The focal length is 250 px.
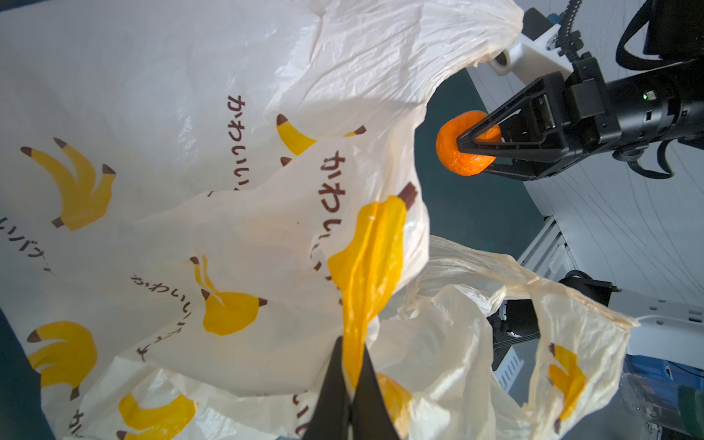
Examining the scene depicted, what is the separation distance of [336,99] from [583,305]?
0.617 ft

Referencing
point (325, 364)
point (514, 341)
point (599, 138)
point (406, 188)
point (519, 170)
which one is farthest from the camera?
point (514, 341)

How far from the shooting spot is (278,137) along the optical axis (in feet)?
0.530

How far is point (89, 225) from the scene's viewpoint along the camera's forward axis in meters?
0.149

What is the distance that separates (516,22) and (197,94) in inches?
7.32

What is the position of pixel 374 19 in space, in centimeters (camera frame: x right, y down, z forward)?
(1.3, -9.7, 13.1)

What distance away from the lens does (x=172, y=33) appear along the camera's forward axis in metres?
0.146

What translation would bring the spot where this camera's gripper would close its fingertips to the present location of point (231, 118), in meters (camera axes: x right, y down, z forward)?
(-0.075, -0.109, 0.065)

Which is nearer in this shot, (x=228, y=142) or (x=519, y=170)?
(x=228, y=142)

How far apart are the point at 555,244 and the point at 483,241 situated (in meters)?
0.261

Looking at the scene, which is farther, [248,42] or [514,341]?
[514,341]

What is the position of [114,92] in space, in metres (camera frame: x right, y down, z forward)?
(-0.136, -0.067, 0.142)

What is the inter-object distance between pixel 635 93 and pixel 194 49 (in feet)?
1.079

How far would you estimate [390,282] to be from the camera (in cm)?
6.3

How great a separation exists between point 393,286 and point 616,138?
9.34 inches

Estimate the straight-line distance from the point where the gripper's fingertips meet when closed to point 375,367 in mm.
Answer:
63

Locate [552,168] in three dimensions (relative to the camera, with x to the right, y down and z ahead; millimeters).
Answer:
(191, -41, 231)

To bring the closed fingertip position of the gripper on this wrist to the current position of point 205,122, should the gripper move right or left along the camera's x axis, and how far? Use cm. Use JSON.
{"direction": "left", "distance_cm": 9.3}

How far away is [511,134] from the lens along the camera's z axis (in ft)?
0.785

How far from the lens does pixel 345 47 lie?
13.9 cm

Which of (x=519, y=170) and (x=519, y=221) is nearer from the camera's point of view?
(x=519, y=170)

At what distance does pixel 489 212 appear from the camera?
19.65 inches

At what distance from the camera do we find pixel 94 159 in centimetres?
14.5

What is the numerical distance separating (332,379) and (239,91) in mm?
158

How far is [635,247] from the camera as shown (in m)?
0.518

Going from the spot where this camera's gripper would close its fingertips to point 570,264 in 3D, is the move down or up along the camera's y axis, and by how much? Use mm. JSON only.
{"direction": "down", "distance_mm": 60}

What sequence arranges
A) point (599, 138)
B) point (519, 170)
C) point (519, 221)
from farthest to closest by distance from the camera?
point (519, 221) > point (519, 170) > point (599, 138)
